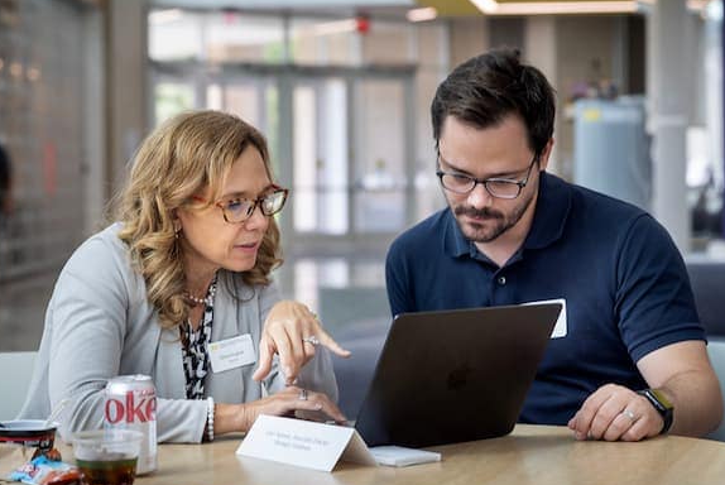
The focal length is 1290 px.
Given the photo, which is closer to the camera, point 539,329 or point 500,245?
point 539,329

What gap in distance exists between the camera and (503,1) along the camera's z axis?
17441mm

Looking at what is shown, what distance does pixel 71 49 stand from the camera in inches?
712

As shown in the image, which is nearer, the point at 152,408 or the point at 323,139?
the point at 152,408

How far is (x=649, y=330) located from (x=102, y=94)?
16843mm

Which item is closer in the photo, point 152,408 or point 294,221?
point 152,408

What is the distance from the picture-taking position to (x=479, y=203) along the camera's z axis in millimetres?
2712

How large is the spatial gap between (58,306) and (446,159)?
33.5 inches

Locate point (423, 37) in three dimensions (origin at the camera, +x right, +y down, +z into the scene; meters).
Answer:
(1.11, -3.70, 23.36)

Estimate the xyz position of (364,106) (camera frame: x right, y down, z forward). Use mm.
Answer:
(34, -2438, 23245)

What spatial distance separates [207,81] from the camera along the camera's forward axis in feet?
71.8

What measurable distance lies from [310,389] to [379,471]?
676mm

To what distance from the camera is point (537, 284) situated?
285 cm

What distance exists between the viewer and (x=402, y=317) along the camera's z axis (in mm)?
2053

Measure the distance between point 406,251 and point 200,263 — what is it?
0.50 metres

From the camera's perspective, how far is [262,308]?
2937 millimetres

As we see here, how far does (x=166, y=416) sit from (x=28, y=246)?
546 inches

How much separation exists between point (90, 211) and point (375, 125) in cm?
648

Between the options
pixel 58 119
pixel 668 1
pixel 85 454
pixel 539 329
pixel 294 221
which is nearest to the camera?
pixel 85 454

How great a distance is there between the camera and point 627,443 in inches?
92.3

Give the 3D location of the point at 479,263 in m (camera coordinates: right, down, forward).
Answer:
(0.26, 0.05, 2.93)

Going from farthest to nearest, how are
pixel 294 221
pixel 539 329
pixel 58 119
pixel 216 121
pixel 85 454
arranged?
pixel 294 221
pixel 58 119
pixel 216 121
pixel 539 329
pixel 85 454

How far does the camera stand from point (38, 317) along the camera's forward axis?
36.2ft
